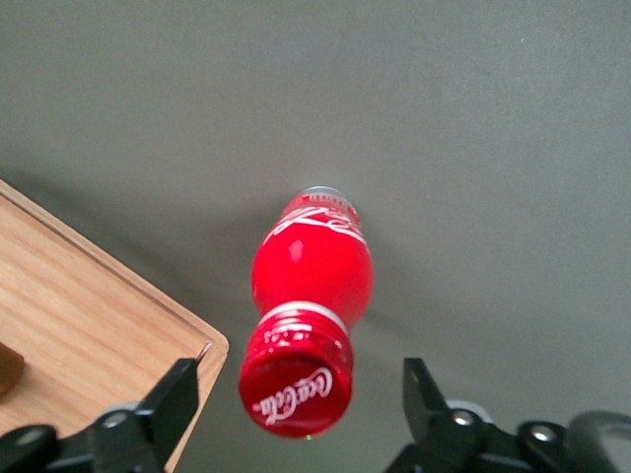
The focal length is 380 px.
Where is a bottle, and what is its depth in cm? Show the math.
Location: (312, 268)
Endpoints: (255, 306), (359, 319)
Size in the image = √((359 − 255)² + (319 − 306)²) = 105 px
Physical size ≈ 3.9 cm
Depth = focal length × physical size / size in the image = 380 × 3.9 / 105 = 14.1 cm
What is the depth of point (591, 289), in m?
0.28
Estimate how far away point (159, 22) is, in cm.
23.8
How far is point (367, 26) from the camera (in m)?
0.24
